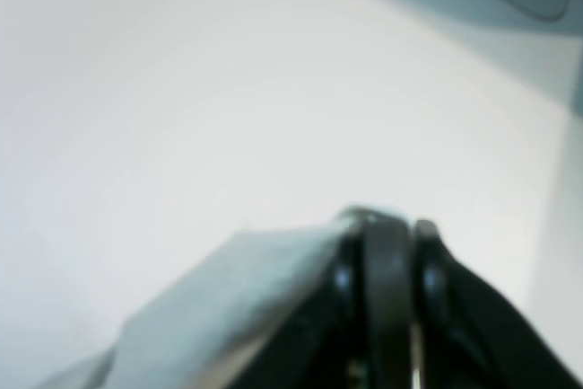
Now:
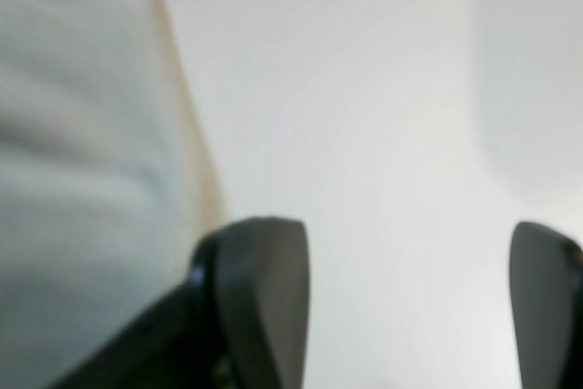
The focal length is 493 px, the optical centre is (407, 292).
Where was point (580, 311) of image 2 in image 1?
on the gripper
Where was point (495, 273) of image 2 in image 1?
out of view
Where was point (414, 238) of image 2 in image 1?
out of view
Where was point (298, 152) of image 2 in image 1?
out of view
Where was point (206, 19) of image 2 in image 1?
out of view
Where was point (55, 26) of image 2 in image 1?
out of view
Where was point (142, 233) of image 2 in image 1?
out of view
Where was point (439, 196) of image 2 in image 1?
out of view
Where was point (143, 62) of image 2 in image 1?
out of view
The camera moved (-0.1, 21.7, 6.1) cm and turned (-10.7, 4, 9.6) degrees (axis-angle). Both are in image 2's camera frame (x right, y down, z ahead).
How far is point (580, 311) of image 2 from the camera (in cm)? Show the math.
Same point in image 1: it moves with the camera, so can't triangulate
Depth ≈ 8.1 cm
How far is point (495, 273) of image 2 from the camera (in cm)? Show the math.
Same point in image 1: out of view, so can't triangulate
Depth ≈ 19.8 cm
